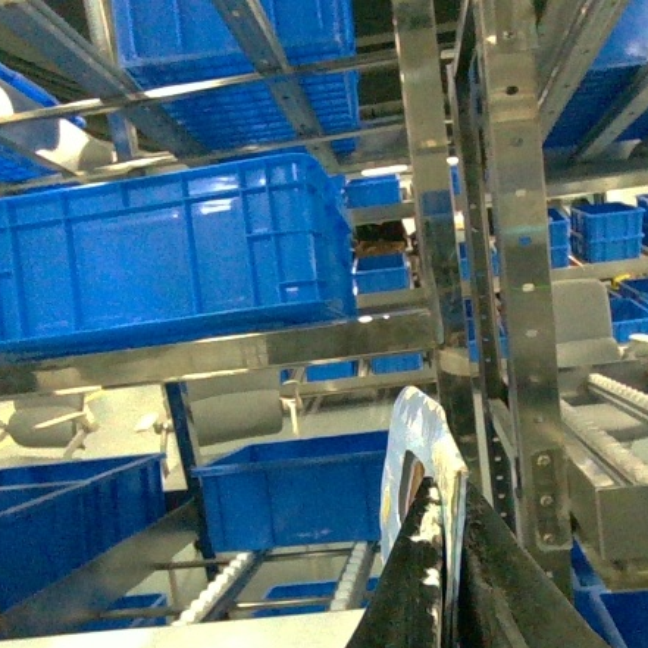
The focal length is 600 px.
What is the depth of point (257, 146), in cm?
105.9
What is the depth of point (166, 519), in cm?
128.0
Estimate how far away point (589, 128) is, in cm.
110.9
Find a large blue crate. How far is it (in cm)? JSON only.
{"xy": [234, 246], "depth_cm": 62.0}
